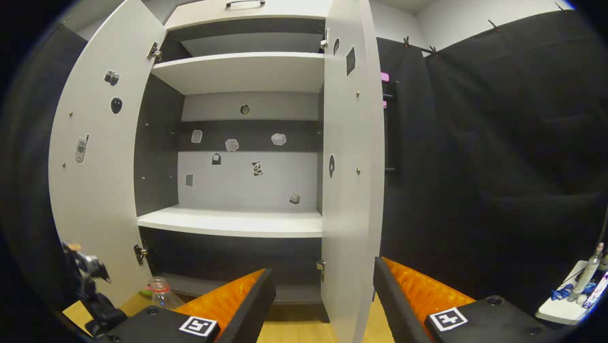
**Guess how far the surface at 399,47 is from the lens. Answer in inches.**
approximately 37.7 inches

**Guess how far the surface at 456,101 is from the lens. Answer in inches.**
approximately 34.7 inches

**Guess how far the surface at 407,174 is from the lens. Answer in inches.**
approximately 37.7 inches

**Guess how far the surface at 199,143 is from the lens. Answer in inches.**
approximately 26.8 inches

